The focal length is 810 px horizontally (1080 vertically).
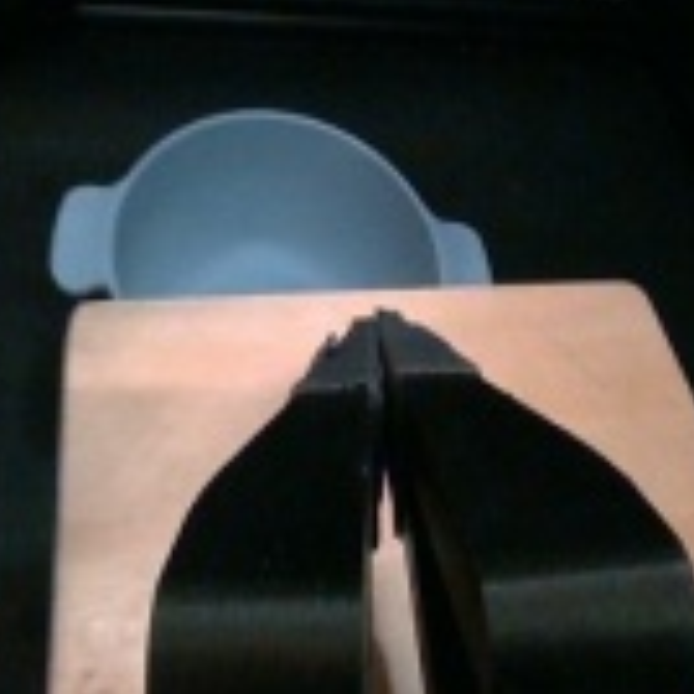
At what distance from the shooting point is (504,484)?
8.9 cm

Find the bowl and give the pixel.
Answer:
(261, 209)

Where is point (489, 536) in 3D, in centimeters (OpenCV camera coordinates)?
(1.4, 1.4, 8.2)

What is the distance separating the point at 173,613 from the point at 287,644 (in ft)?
0.035

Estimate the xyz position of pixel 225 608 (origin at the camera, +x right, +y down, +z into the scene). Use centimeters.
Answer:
(-1.1, 1.8, 7.5)

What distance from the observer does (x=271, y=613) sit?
74 millimetres

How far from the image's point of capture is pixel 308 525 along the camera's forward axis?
0.084m

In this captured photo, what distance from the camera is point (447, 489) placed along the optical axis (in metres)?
0.090

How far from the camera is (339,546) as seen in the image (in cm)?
8.1

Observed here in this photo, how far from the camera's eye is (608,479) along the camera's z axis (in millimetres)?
88

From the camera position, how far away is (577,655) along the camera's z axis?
0.073 m

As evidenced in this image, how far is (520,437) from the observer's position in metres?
0.097
